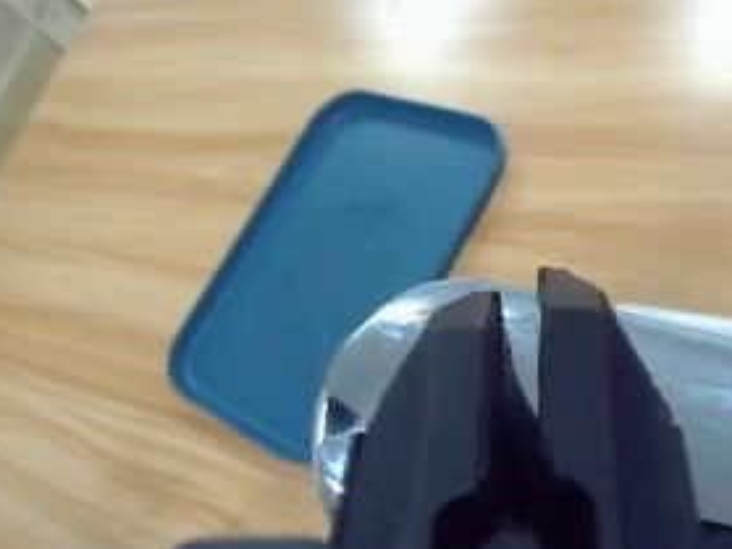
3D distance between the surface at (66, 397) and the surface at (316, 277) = 21.7 cm
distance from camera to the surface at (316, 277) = 51.4 cm
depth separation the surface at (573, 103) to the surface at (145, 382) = 9.7 cm
